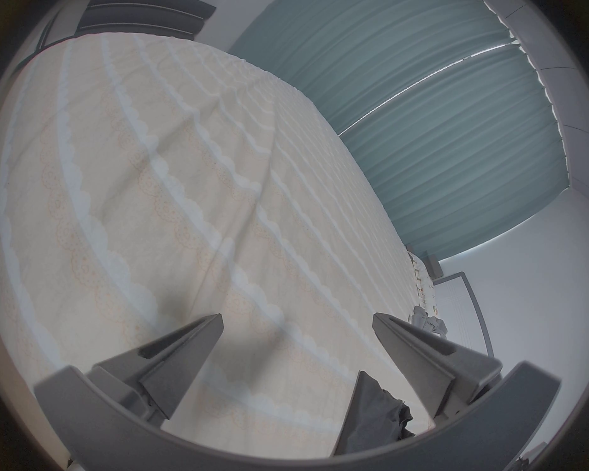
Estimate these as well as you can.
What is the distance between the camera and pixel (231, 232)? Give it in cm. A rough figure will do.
15 centimeters.
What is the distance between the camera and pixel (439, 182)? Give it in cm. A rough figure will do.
114 centimeters.
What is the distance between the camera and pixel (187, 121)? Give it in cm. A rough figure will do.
15 centimeters.
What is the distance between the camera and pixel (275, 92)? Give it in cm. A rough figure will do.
47 centimeters.
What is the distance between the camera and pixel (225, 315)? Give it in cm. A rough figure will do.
12 centimeters.
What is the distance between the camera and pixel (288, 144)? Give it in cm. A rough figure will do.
33 centimeters.
